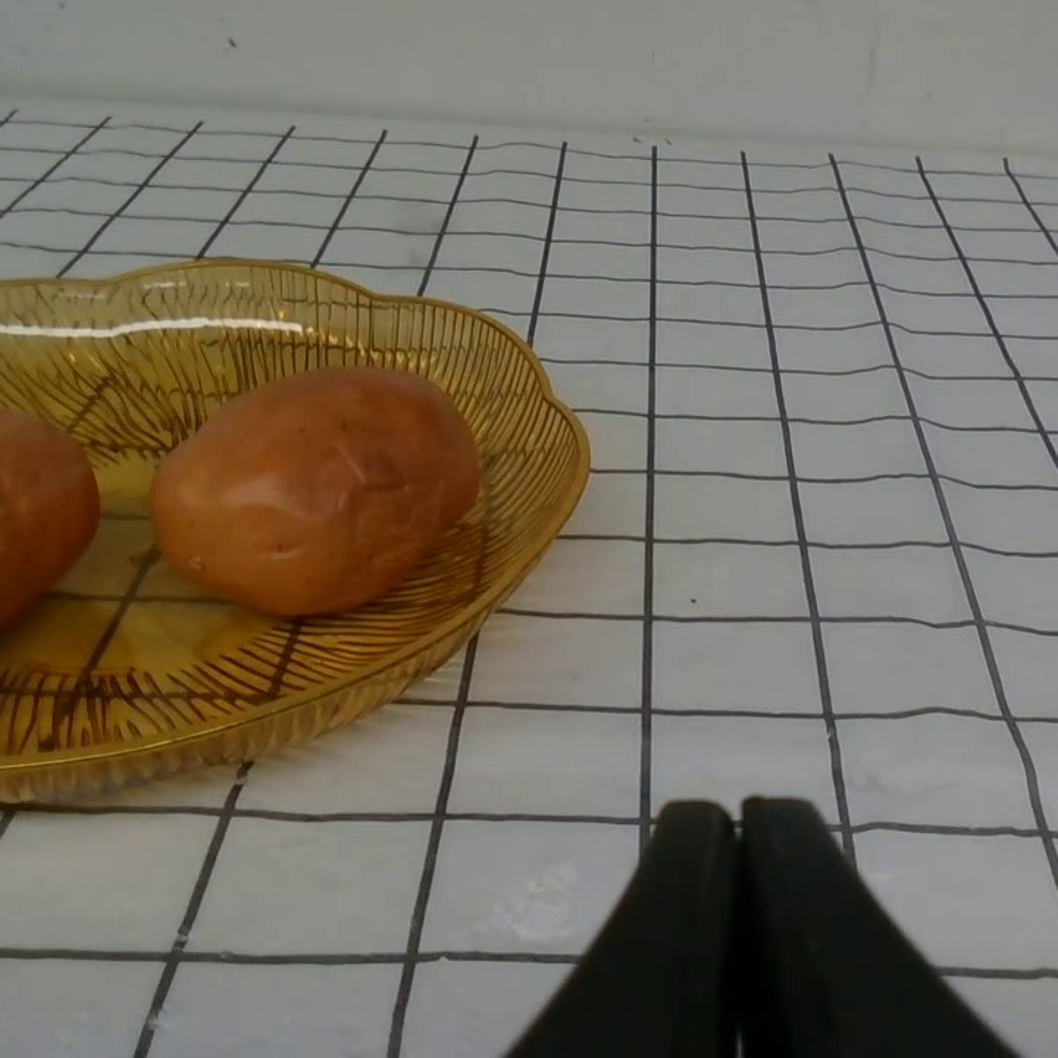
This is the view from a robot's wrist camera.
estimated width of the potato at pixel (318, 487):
3.1 in.
